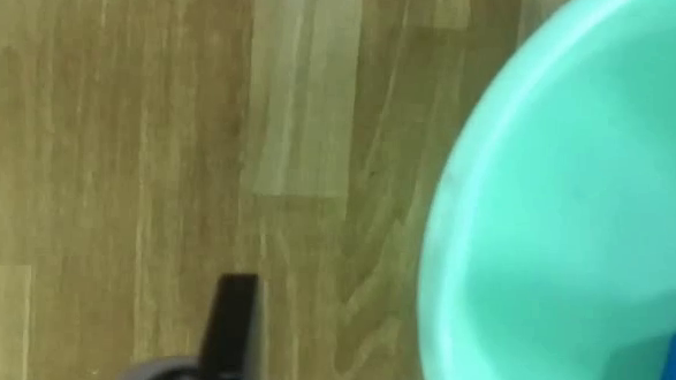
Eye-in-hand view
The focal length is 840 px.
Along the optical axis, what's the offset from the spot at (434, 294) to the spot at (622, 289)? Answer: It's 5.4 centimeters farther away.
Can you tell how far the spot at (556, 223) is from the camera? Answer: Looks like 22.5 centimeters.
What is the distance between the camera and the spot at (504, 199)? Answer: I'd say 22.3 centimeters.
depth of the spot at (74, 157) Answer: That's 21.9 centimeters.
How far away from the viewer does the spot at (340, 69) sit? Answer: Estimated at 21.8 centimeters.
How far off is the spot at (86, 0) from the spot at (74, 157)? Answer: 4.0 centimeters or so.
Depth of the spot at (86, 0) from the viewer? Answer: About 21.4 centimeters.
